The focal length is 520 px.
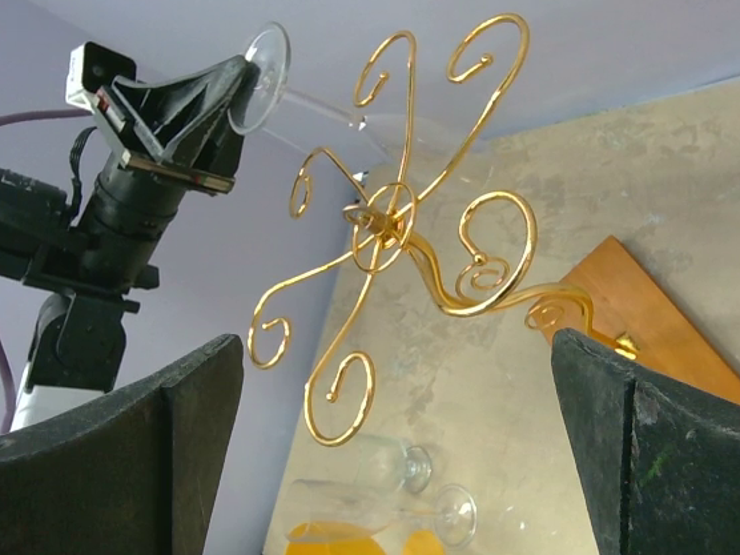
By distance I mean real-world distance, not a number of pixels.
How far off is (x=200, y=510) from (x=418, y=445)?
58.3 cm

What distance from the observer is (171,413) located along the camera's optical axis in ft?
0.346

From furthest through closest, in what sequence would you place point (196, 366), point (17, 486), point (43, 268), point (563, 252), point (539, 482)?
1. point (563, 252)
2. point (539, 482)
3. point (43, 268)
4. point (196, 366)
5. point (17, 486)

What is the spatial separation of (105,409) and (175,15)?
2.334ft

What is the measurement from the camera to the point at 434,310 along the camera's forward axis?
72.4 centimetres

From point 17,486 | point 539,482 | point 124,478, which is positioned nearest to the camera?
point 17,486

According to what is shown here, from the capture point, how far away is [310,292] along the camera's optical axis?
38.78 inches

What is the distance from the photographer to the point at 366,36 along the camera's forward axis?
0.619 meters

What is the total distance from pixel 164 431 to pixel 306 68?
2.282 feet

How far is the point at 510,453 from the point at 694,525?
1.691 feet

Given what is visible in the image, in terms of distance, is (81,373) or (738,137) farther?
(738,137)

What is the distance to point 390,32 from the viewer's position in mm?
599

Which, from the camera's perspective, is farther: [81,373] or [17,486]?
[81,373]

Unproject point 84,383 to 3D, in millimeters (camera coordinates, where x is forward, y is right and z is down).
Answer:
(402, -215, 80)

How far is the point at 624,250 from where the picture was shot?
50.0 centimetres

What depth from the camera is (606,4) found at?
475 mm

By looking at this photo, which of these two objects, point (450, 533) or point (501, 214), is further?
point (501, 214)

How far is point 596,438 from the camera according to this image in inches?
4.51

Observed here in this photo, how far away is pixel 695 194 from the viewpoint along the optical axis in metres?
0.481

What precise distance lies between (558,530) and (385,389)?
1.055 feet

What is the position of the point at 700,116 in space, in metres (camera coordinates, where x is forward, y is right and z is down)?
(0.500, 0.331, -0.161)

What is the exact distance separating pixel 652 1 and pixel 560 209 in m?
0.227

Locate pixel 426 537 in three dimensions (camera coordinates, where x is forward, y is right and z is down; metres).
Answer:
(0.610, 0.067, 0.308)
